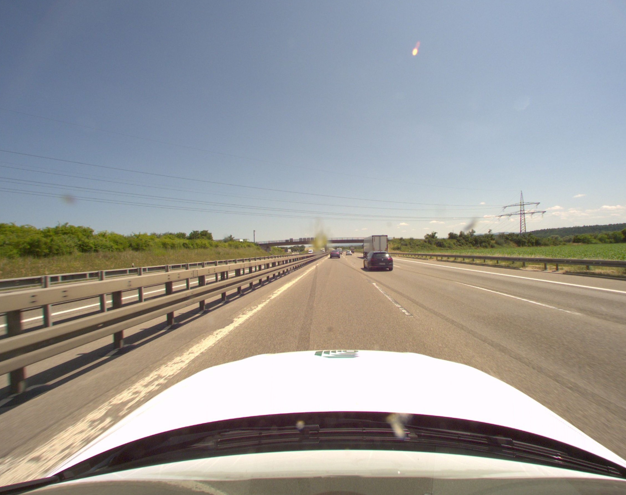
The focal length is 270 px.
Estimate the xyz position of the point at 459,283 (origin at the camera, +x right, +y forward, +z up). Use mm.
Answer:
(6324, 11054, -1508)

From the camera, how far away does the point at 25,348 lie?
2.93 meters

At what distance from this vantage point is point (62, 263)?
102ft

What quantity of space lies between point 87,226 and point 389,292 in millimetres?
45098

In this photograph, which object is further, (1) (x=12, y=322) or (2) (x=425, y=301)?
(2) (x=425, y=301)

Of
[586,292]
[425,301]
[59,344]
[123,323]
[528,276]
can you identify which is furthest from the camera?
[528,276]

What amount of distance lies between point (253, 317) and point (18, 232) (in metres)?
38.3

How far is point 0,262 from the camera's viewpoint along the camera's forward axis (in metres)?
26.1

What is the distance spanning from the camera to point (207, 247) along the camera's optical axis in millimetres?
69931

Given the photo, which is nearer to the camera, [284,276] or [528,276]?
[528,276]

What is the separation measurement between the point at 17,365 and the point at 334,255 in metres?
48.2

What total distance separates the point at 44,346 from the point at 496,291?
1075 centimetres

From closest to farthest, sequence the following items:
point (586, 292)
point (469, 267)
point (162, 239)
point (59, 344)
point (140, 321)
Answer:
point (59, 344)
point (140, 321)
point (586, 292)
point (469, 267)
point (162, 239)

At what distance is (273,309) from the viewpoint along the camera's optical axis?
279 inches

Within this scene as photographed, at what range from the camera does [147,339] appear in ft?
16.5

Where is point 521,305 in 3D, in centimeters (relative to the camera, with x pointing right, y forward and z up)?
(539, 651, -147)

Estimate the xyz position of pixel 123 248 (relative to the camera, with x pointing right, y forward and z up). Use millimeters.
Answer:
(-27765, 41849, -88)

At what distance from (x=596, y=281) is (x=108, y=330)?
1607 cm

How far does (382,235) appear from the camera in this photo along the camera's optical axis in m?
43.3

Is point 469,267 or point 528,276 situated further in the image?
point 469,267

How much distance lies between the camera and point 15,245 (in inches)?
1100

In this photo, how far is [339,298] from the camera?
845cm

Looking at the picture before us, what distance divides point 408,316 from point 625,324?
13.1ft
